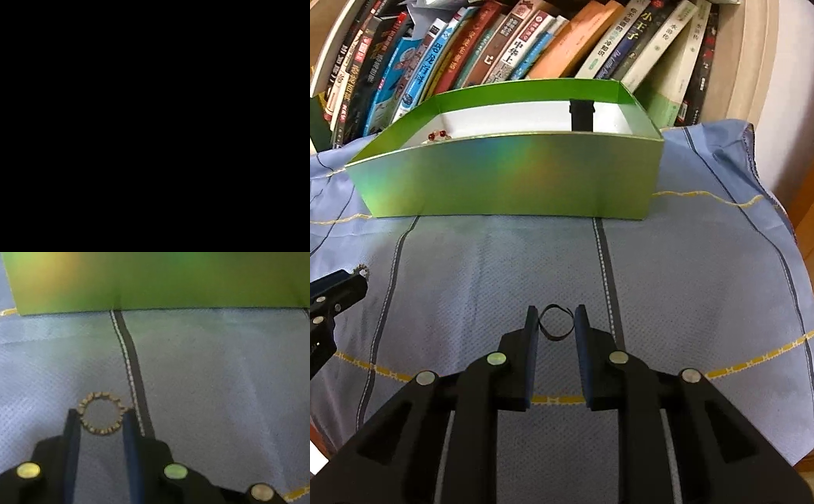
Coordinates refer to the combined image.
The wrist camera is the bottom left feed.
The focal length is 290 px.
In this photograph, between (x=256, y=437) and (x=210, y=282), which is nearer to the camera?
(x=256, y=437)

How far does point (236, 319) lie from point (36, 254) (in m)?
0.146

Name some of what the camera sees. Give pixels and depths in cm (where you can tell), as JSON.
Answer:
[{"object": "green box", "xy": [174, 266], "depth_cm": 16.5}, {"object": "beaded ring", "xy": [101, 414]}]

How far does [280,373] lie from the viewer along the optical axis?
0.186 m

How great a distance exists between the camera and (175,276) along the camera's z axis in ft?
0.566

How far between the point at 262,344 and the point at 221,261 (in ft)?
0.218

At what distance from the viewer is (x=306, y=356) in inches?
7.81

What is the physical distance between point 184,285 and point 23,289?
10.4 centimetres

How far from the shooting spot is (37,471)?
0.076 meters

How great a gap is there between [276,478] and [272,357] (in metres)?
0.084

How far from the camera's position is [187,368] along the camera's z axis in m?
0.175

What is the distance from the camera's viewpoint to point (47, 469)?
0.082m

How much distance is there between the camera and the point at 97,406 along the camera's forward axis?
137 millimetres

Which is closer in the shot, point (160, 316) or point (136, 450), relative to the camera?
point (136, 450)

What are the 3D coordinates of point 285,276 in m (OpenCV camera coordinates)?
(0.101, -0.071, 0.188)

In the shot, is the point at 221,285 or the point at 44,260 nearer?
the point at 44,260

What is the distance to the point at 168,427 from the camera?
0.154 meters

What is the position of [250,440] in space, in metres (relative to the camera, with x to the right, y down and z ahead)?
(0.056, 0.037, 0.157)
